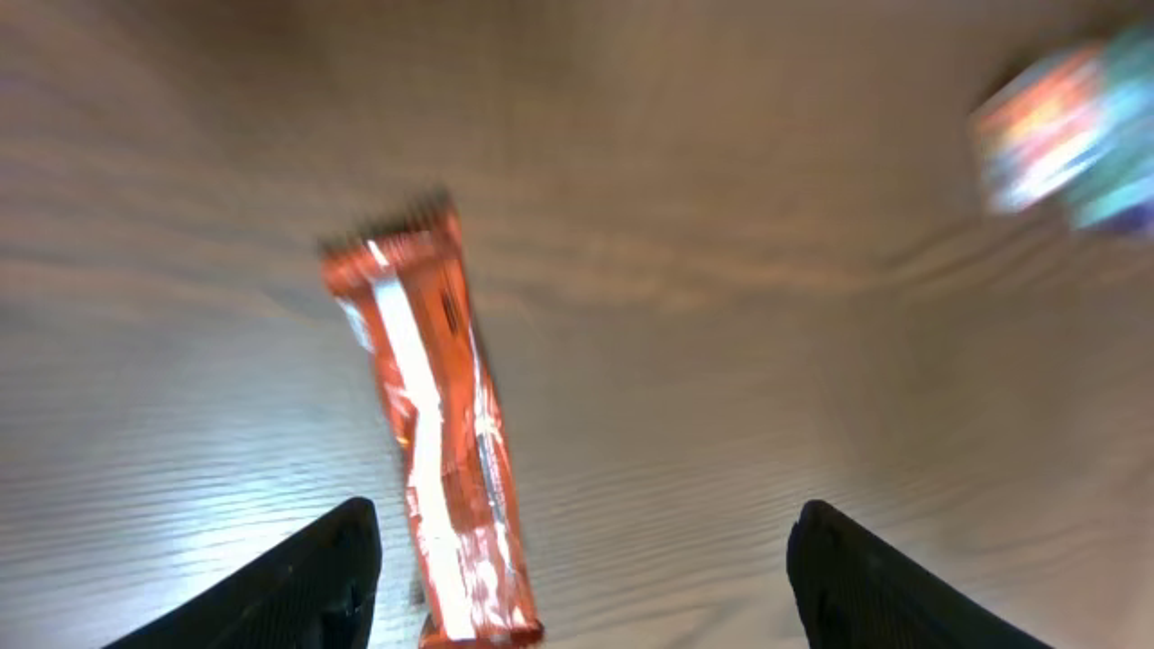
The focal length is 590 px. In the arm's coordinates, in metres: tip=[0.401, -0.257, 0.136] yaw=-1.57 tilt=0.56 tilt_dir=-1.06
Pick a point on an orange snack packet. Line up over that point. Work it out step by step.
Orange snack packet: pixel (393, 271)
Where the gripper would land: (402, 357)
Error right in the image ~ 0.000 m
Error up in the image ~ 0.030 m
Image right, in the arm's axes = (cos(yaw), sin(yaw)) = (cos(-1.57), sin(-1.57)) = (0.001, -1.000)
Image up, in the arm's axes = (-sin(yaw), cos(yaw)) = (1.000, 0.001)
Move = error right * image right + error up * image up = 0.000 * (0.001, -1.000) + 0.030 * (1.000, 0.001) = (0.030, 0.000) m
Goal = tip + move = (0.401, -0.257) + (0.030, 0.000) = (0.431, -0.257) m
Distance to move = sqrt(0.030**2 + 0.000**2) = 0.030 m
Lined up before the move (within 0.02 m)? 0.030 >= 0.02, so no
